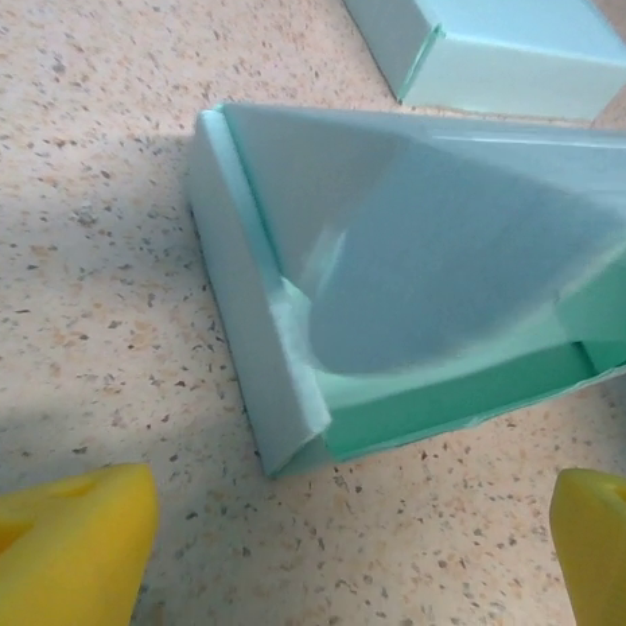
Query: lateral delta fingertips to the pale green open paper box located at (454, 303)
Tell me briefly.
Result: Estimate: 1.5 centimeters to the right.
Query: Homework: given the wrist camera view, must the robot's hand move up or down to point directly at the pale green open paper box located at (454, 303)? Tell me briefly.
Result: Up, in its own frame.
